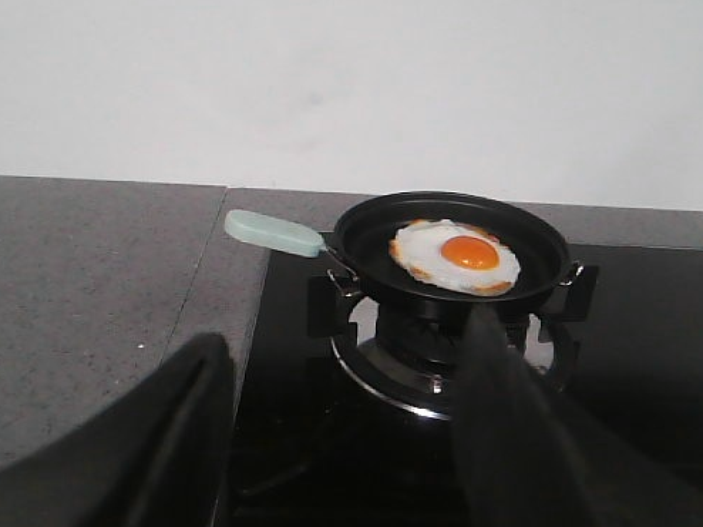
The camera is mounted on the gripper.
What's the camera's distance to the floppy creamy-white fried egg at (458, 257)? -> 48.2cm
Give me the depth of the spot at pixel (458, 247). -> 49.6cm
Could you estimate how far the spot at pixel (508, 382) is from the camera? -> 10.5cm
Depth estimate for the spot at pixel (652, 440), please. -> 44.6cm
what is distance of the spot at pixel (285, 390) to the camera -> 47.2cm
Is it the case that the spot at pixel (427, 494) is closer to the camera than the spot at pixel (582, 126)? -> Yes
